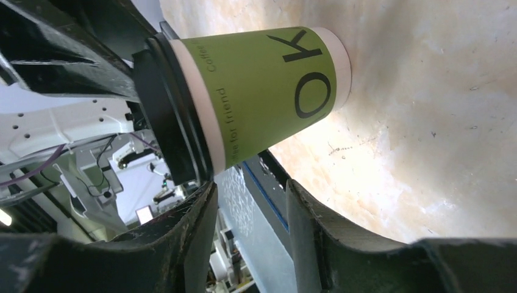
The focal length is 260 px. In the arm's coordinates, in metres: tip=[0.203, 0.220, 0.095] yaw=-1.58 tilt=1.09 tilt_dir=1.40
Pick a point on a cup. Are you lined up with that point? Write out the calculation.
Cup: pixel (267, 91)
Where the gripper would land if lowered vertically: (362, 139)
Error right in the picture ≈ -0.016 m
Error up in the picture ≈ 0.046 m
Picture right, in the arm's axes = (cos(yaw), sin(yaw)) = (cos(-1.58), sin(-1.58)) = (-0.009, -1.000)
Picture up, in the arm's axes = (-sin(yaw), cos(yaw)) = (1.000, -0.009)
Move = error right × picture right + error up × picture up = -0.016 × (-0.009, -1.000) + 0.046 × (1.000, -0.009) = (0.046, 0.016) m
New position = tip + move = (0.203, 0.220) + (0.046, 0.016) = (0.249, 0.236) m
Distance to move = √(0.046² + 0.016²) = 0.049 m
Lined up (within 0.02 m)? 0.049 ≥ 0.02, so no
